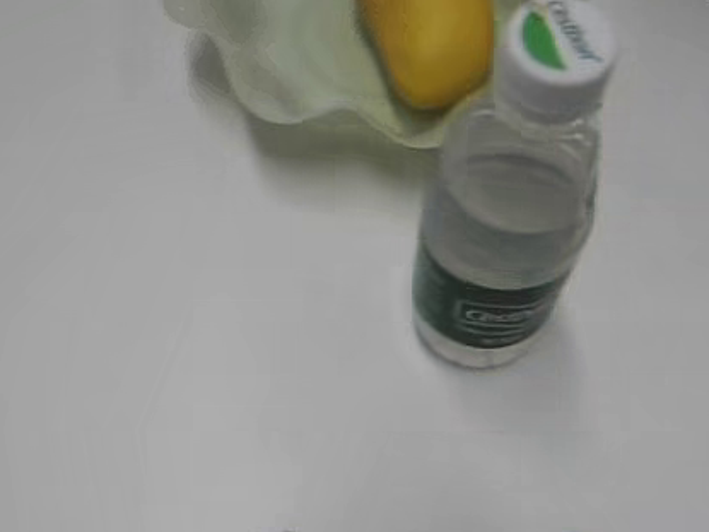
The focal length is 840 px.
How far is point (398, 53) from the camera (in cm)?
39.3
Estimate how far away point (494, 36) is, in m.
0.403
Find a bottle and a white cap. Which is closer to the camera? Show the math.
Bottle: at (508, 207), depth ≈ 26.5 cm
White cap: at (557, 48), depth ≈ 22.4 cm
Compare the depths: 22.4 < 26.5
Closer: white cap
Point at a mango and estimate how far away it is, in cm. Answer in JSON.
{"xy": [433, 40], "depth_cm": 38.4}
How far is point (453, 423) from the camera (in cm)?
36.0
